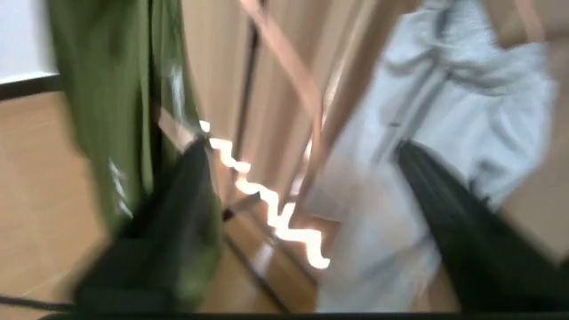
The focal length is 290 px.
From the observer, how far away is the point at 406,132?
13.47 inches

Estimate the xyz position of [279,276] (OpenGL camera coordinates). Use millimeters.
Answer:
(-9, -422, -1060)

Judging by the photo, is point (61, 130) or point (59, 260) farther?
point (61, 130)

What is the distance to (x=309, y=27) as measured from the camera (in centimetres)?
68.3

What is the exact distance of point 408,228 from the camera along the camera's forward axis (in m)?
0.390

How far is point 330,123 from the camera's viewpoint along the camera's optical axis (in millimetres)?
682

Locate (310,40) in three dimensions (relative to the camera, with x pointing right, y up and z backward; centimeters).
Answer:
(7.0, 29.4, -70.9)

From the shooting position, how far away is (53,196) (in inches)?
44.10

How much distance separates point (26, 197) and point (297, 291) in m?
1.084

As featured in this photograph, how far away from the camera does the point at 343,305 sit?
0.541 meters

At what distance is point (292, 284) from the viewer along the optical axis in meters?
1.048

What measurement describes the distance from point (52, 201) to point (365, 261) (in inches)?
47.47

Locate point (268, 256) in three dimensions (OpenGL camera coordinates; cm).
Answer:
(-5.0, -36.5, -110.4)

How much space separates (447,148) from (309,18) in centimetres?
49.0

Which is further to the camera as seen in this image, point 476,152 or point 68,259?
point 68,259

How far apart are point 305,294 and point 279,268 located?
130 mm

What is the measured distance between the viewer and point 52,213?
3.519 ft

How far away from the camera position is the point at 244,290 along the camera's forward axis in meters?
1.005

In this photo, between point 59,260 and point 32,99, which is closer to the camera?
point 59,260

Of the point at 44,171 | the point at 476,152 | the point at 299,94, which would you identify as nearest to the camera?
the point at 476,152

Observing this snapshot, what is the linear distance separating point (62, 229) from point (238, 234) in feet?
2.072

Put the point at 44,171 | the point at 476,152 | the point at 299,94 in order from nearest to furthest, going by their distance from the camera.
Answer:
the point at 476,152 → the point at 299,94 → the point at 44,171

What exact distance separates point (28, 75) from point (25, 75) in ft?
0.034
